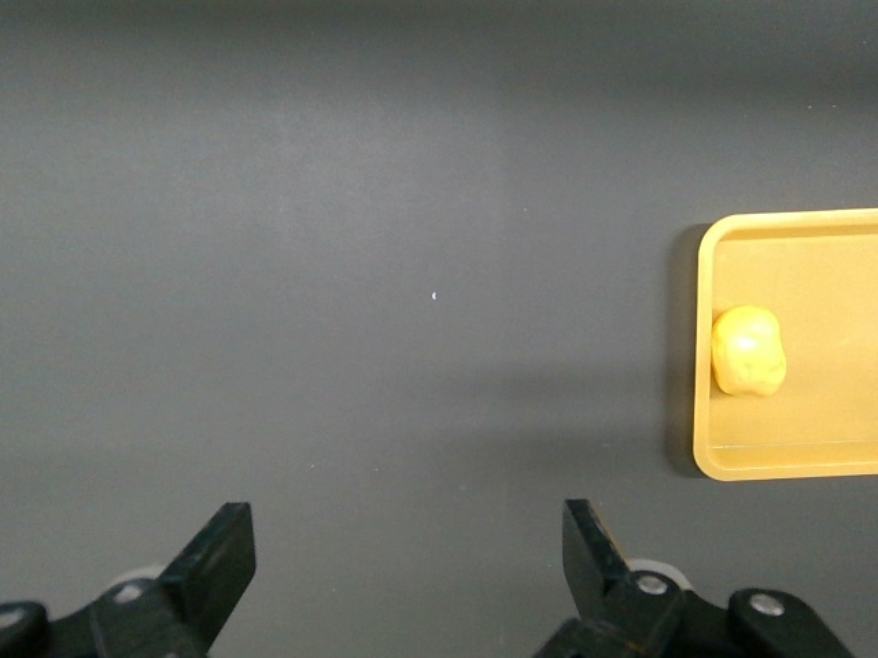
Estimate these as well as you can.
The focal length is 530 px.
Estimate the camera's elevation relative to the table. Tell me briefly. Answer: It's 53.2 centimetres up.
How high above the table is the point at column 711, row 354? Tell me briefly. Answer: It's 2.6 centimetres up.
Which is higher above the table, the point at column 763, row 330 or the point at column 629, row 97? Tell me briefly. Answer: It's the point at column 763, row 330.
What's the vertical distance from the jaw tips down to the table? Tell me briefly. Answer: I'd estimate 37.9 centimetres.
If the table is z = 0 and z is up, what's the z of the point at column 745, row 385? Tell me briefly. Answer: Its height is 4.6 centimetres.
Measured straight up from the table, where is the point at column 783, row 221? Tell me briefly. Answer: Its height is 2.3 centimetres.
